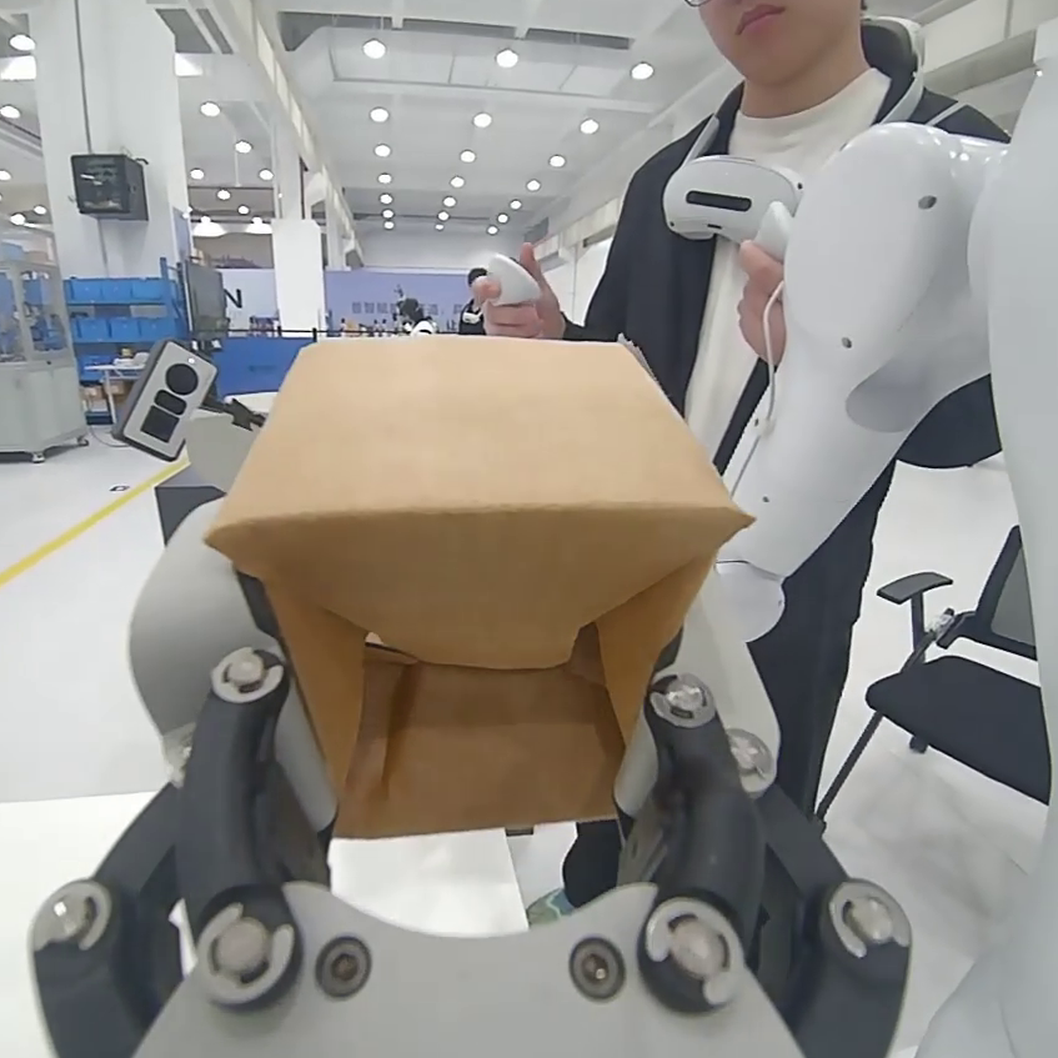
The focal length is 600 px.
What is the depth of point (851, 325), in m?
0.300
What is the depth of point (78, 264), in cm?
507.7
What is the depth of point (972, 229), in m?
0.242
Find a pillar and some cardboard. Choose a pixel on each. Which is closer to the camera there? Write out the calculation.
Pillar: pixel (106, 54), depth ≈ 436.3 cm
Cardboard: pixel (479, 540), depth ≈ 9.6 cm
Compare the depths: 9.6 < 436.3
Closer to the camera: cardboard
